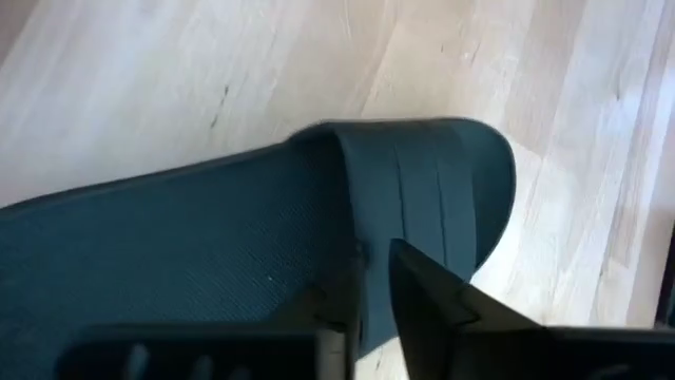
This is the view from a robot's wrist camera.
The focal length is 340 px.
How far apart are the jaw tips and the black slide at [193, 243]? about 7.8 cm
